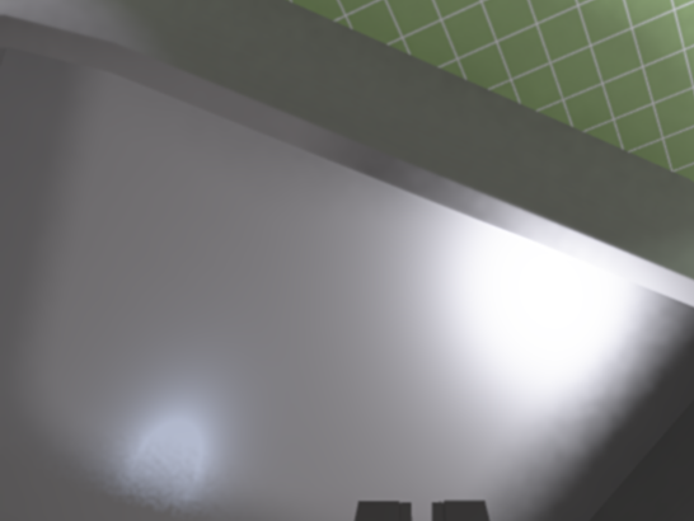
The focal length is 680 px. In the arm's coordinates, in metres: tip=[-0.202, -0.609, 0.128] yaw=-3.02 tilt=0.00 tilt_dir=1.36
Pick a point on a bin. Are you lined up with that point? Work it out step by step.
Bin: pixel (356, 303)
Where the gripper would land: (419, 304)
Error right in the picture ~ -0.019 m
Error up in the picture ~ 0.000 m
Picture right, in the arm's axes = (cos(yaw), sin(yaw)) = (cos(-3.02), sin(-3.02)) = (-0.993, -0.121)
Picture up, in the arm's axes = (-sin(yaw), cos(yaw)) = (0.121, -0.993)
Move = error right * picture right + error up * picture up = -0.019 * (-0.993, -0.121) + 0.000 * (0.121, -0.993) = (0.019, 0.002) m
Goal = tip + move = (-0.202, -0.609) + (0.019, 0.002) = (-0.183, -0.607) m
Length of the move = sqrt(0.019**2 + 0.002**2) = 0.019 m
Lined up (within 0.02 m)? 0.019 < 0.02, so yes
